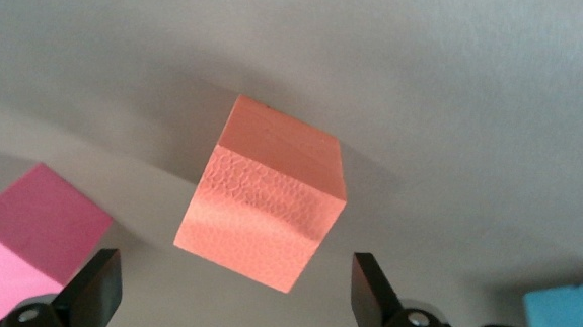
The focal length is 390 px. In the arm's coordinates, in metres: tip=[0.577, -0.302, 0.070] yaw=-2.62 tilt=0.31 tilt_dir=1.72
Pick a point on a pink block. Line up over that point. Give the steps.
Pink block: at (269, 199)
Going straight down, the gripper lands at: (242, 251)
Offset right in the image ≈ 0.012 m
Offset up in the image ≈ 0.028 m
Image right, in the arm's axes = (cos(yaw), sin(yaw)) = (cos(-2.62), sin(-2.62)) = (-0.867, -0.498)
Image up, in the arm's axes = (-sin(yaw), cos(yaw)) = (0.498, -0.867)
Move = offset right × image right + offset up × image up = 0.012 × (-0.867, -0.498) + 0.028 × (0.498, -0.867) = (0.004, -0.030) m
Target = tip + move = (0.577, -0.302) + (0.004, -0.030) = (0.581, -0.332) m
Length of the move = √(0.004² + (-0.030)²) = 0.030 m
Lined up to begin with (within 0.02 m)? 0.030 ≥ 0.02, so no
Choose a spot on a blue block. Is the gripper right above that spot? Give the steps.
Blue block: at (555, 311)
Going straight down, the gripper lands at: (242, 251)
Offset right in the image ≈ 0.176 m
Offset up in the image ≈ -0.071 m
Image right, in the arm's axes = (cos(yaw), sin(yaw)) = (cos(-2.62), sin(-2.62)) = (-0.867, -0.498)
Image up, in the arm's axes = (-sin(yaw), cos(yaw)) = (0.498, -0.867)
Move = offset right × image right + offset up × image up = 0.176 × (-0.867, -0.498) + (-0.071) × (0.498, -0.867) = (-0.188, -0.026) m
Target = tip + move = (0.577, -0.302) + (-0.188, -0.026) = (0.389, -0.328) m
Length of the move = √((-0.188)² + (-0.026)²) = 0.190 m
Lined up (within 0.02 m)? 0.190 ≥ 0.02, so no
